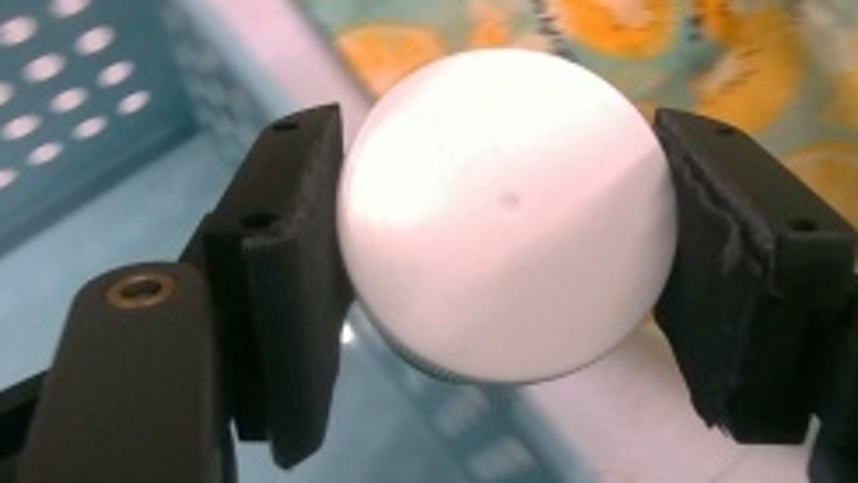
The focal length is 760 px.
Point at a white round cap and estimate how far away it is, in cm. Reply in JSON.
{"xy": [502, 201], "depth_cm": 8.3}
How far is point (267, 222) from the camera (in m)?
0.08
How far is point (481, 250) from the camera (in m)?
0.08
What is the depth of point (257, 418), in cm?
8.1
